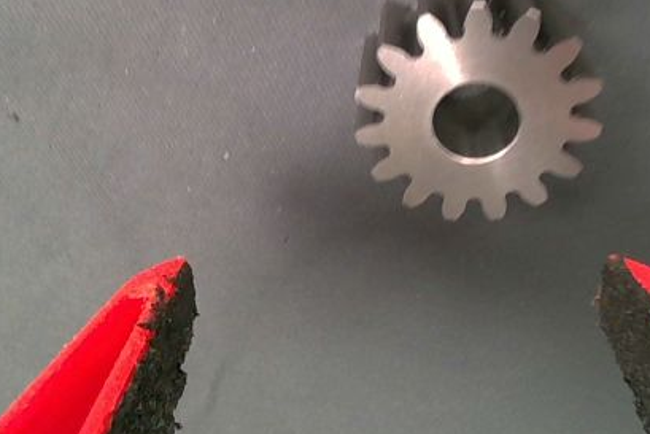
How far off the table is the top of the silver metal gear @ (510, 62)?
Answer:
2.5 cm
